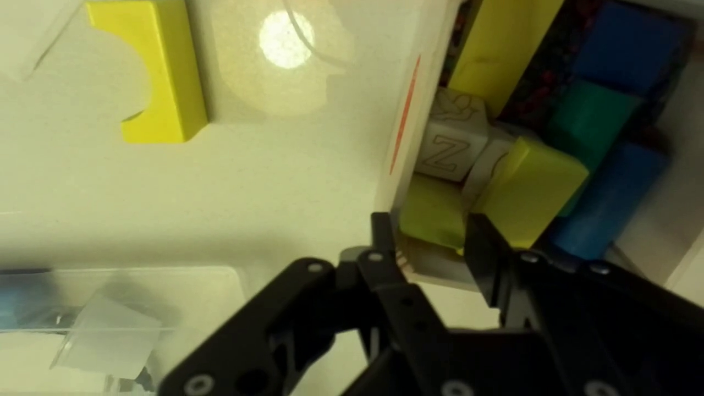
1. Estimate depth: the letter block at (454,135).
around 0.166 meters
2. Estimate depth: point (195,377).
around 0.080 meters
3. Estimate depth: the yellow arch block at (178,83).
around 0.182 meters
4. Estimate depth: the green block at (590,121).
around 0.170 meters
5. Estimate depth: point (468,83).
around 0.180 meters
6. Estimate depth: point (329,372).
around 0.302 meters
